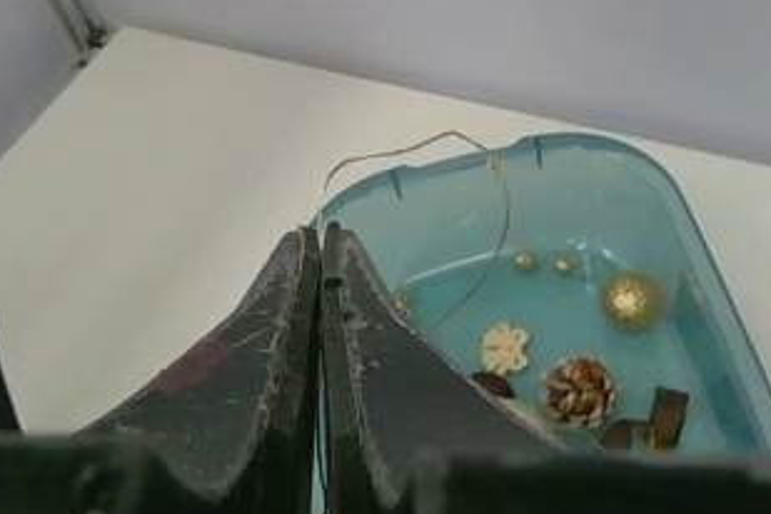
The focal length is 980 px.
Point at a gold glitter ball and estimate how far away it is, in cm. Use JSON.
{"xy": [632, 298], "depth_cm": 62.2}
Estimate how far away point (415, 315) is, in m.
0.685
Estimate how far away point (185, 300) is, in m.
0.746
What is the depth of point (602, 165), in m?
0.649
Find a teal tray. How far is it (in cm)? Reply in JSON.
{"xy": [592, 203], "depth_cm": 66.4}
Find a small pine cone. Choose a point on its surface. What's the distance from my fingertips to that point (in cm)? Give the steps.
Where the fingertips would meet: at (322, 250), depth ≈ 14.9 cm
Small pine cone: at (582, 395), depth ≈ 57.8 cm
Ahead = object depth − fingertip depth = 57.8 − 14.9 = 42.9 cm
Right of the fingertips ≈ 14.3 cm
Down from the fingertips ≈ 14.4 cm
Total distance = √(ahead² + right² + down²) = √(42.9² + 14.3² + 14.4²) = 47.5 cm
